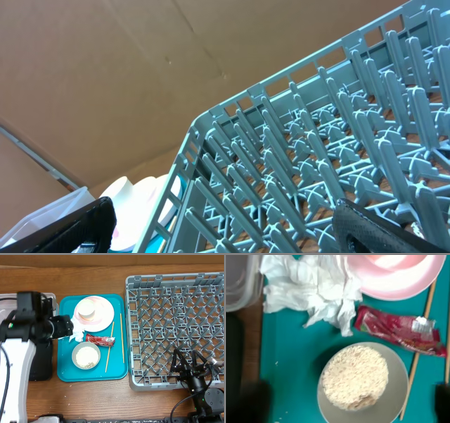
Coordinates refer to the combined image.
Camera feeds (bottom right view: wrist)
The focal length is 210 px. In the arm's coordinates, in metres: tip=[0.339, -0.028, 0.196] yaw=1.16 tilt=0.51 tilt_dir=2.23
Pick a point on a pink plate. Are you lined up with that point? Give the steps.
Pink plate: at (416, 279)
Spot straight below the gripper: (314, 337)
Offset right in the image ≈ 0.151 m
Offset up in the image ≈ 0.087 m
Image right, in the arm's axes = (cos(yaw), sin(yaw)) = (cos(1.16), sin(1.16)) = (0.399, 0.917)
Image up, in the arm's axes = (-sin(yaw), cos(yaw)) = (-0.917, 0.399)
Move = offset right × image right + offset up × image up = 0.151 × (0.399, 0.917) + 0.087 × (-0.917, 0.399) = (-0.020, 0.173) m
Goal = tip + move = (0.339, -0.028) + (-0.020, 0.173) = (0.319, 0.145) m
Distance to move = √((-0.020)² + 0.173²) = 0.174 m
Lined up (within 0.02 m)? 0.174 ≥ 0.02, so no
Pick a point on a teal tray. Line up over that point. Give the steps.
Teal tray: at (288, 360)
Spot straight below the gripper: (314, 337)
Offset right in the image ≈ -0.035 m
Offset up in the image ≈ -0.032 m
Image right, in the arm's axes = (cos(yaw), sin(yaw)) = (cos(1.16), sin(1.16)) = (0.399, 0.917)
Image up, in the arm's axes = (-sin(yaw), cos(yaw)) = (-0.917, 0.399)
Move = offset right × image right + offset up × image up = -0.035 × (0.399, 0.917) + (-0.032) × (-0.917, 0.399) = (0.015, -0.045) m
Goal = tip + move = (0.339, -0.028) + (0.015, -0.045) = (0.354, -0.073) m
Distance to move = √(0.015² + (-0.045)²) = 0.047 m
Lined up before moving (within 0.02 m)? 0.047 ≥ 0.02, so no
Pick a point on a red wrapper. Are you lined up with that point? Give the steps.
Red wrapper: at (400, 328)
Spot straight below the gripper: (314, 337)
Offset right in the image ≈ 0.127 m
Offset up in the image ≈ 0.012 m
Image right, in the arm's axes = (cos(yaw), sin(yaw)) = (cos(1.16), sin(1.16)) = (0.399, 0.917)
Image up, in the arm's axes = (-sin(yaw), cos(yaw)) = (-0.917, 0.399)
Move = offset right × image right + offset up × image up = 0.127 × (0.399, 0.917) + 0.012 × (-0.917, 0.399) = (0.040, 0.121) m
Goal = tip + move = (0.339, -0.028) + (0.040, 0.121) = (0.379, 0.093) m
Distance to move = √(0.040² + 0.121²) = 0.127 m
Lined up (within 0.02 m)? 0.127 ≥ 0.02, so no
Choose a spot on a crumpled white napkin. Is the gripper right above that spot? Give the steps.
Crumpled white napkin: at (310, 279)
Spot straight below the gripper: (314, 337)
Offset right in the image ≈ -0.009 m
Offset up in the image ≈ 0.075 m
Image right, in the arm's axes = (cos(yaw), sin(yaw)) = (cos(1.16), sin(1.16)) = (0.399, 0.917)
Image up, in the arm's axes = (-sin(yaw), cos(yaw)) = (-0.917, 0.399)
Move = offset right × image right + offset up × image up = -0.009 × (0.399, 0.917) + 0.075 × (-0.917, 0.399) = (-0.072, 0.022) m
Goal = tip + move = (0.339, -0.028) + (-0.072, 0.022) = (0.267, -0.006) m
Distance to move = √((-0.072)² + 0.022²) = 0.075 m
Lined up (within 0.02 m)? 0.075 ≥ 0.02, so no
